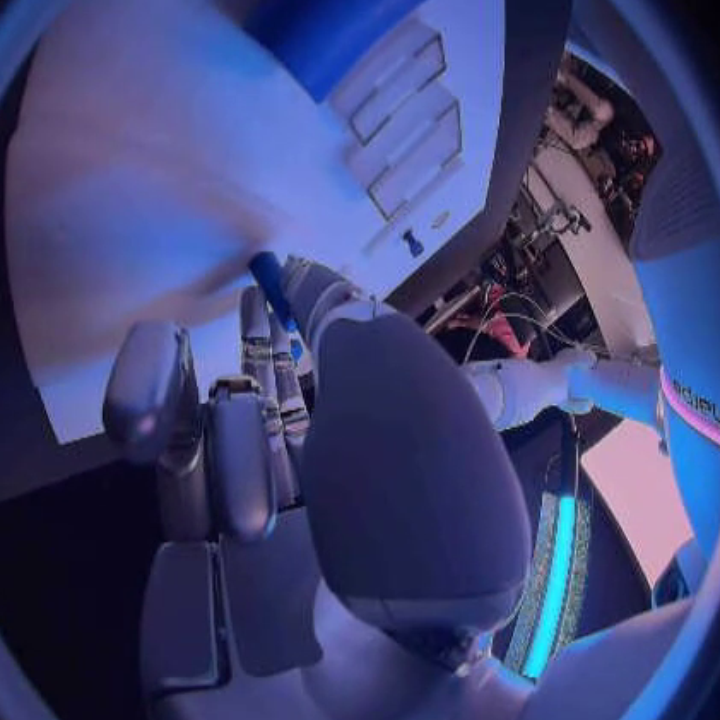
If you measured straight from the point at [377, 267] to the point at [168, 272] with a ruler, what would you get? 0.198 meters
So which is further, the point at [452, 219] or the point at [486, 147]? the point at [452, 219]
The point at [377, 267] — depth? 0.243 meters
